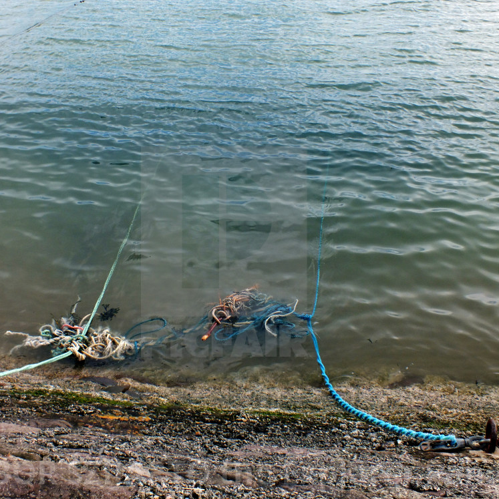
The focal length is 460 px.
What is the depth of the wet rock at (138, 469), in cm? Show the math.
Endpoints: (125, 469), (151, 474)
Physical span ≈ 15.5 cm
Apparent span = √((151 - 125)² + (474 - 469)²) = 26 px
Distance = focal length × physical span / apparent span = 460 × 15.5 / 26 = 274.2 cm
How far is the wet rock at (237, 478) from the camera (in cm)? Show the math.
Endpoints: (211, 478), (257, 482)
Physical span ≈ 28.0 cm
Apparent span = √((257 - 211)² + (482 - 478)²) = 46 px
Distance = focal length × physical span / apparent span = 460 × 28.0 / 46 = 280.0 cm
